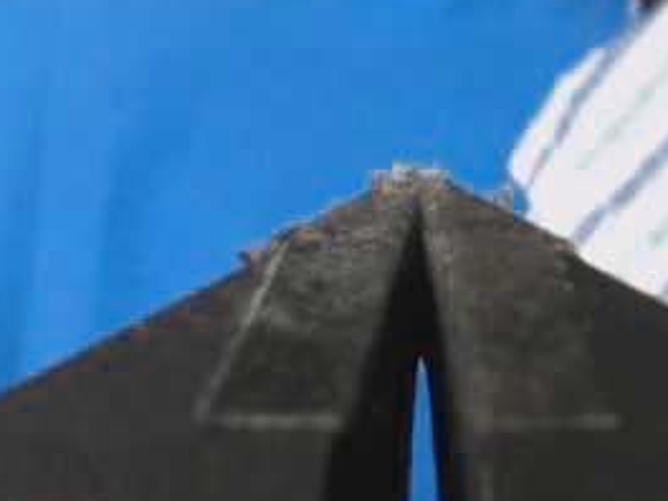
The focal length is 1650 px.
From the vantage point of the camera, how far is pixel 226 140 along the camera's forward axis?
487 millimetres

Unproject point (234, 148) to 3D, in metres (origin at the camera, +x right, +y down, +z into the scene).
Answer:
(-0.029, -0.030, 0.485)

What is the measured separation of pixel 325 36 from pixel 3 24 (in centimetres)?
10.2

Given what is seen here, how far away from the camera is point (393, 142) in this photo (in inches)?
19.10

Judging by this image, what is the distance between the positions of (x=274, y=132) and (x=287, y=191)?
0.03m

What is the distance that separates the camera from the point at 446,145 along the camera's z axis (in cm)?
48.4

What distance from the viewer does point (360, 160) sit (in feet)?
1.58

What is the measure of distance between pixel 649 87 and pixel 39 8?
22.6cm

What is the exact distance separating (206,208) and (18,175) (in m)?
0.06

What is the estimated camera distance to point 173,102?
499mm

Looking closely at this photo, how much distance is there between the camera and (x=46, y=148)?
486 millimetres

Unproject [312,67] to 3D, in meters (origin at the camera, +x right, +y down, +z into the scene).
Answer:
(-0.007, -0.057, 0.508)

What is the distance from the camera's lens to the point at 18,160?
1.586 ft

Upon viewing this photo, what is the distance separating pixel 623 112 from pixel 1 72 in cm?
21.1

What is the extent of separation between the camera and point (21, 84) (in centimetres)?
50.5

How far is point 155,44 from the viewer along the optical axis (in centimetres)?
51.7

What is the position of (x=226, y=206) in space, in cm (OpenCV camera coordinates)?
(-3.0, -1.3, 47.0)
